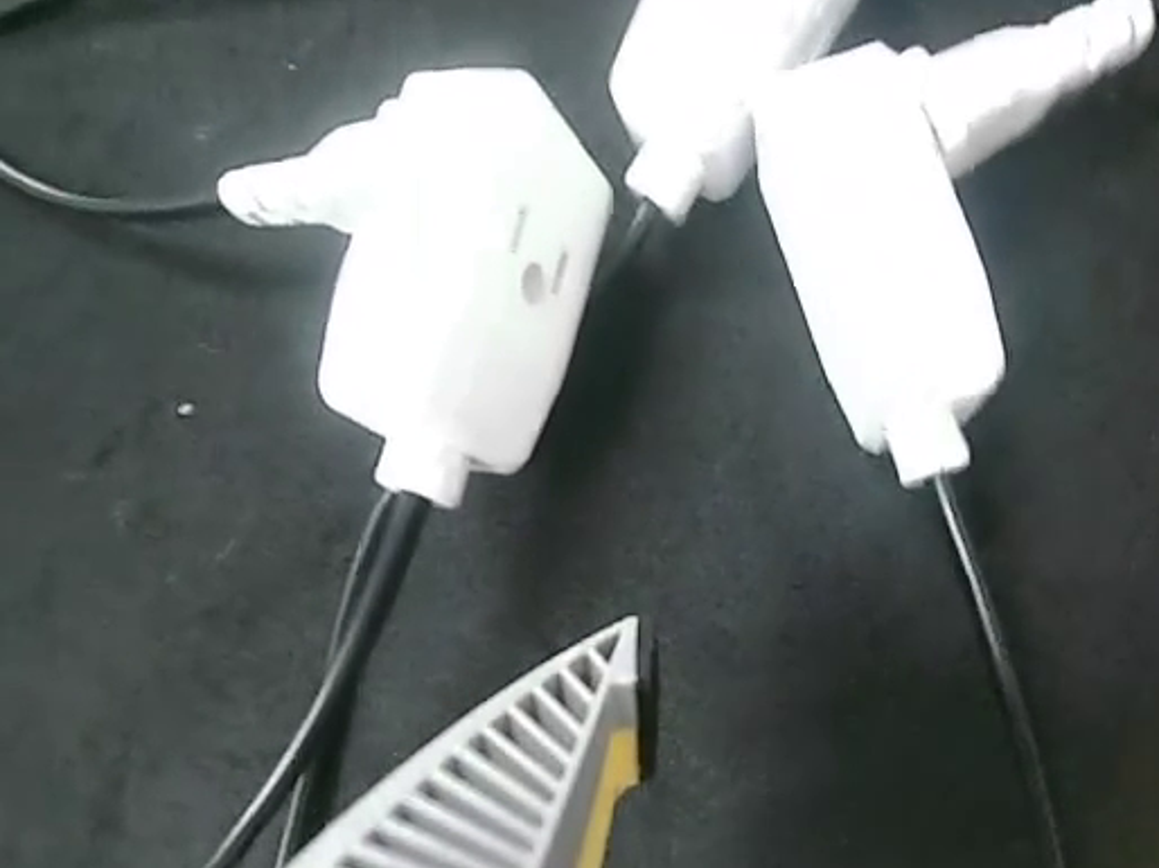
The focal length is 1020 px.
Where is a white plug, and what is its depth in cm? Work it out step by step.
Location: (467, 197)
Endpoints: (375, 118), (539, 432)
Span in pixels = √((539 − 375)² + (432 − 118)²) = 354 px
Physical span ≈ 4.8 cm
Depth = focal length × physical span / span in pixels = 1020 × 4.8 / 354 = 13.8 cm
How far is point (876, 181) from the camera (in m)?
0.136
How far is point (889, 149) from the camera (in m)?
0.137
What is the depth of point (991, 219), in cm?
16.0
